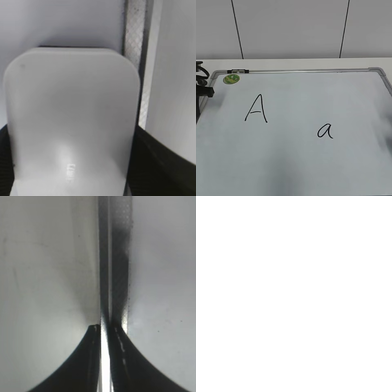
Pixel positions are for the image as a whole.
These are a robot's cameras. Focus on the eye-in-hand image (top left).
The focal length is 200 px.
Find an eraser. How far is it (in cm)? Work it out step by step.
Pixel: (71, 122)
Edge pixels: (7, 121), (135, 121)
Apparent size = 135 - 7 = 128 px
Real size ≈ 6.0 cm
Depth = focal length * real size / apparent size = 200 * 6.0 / 128 = 9.4 cm
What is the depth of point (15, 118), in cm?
9.3
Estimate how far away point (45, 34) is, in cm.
11.7
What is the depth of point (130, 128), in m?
0.096
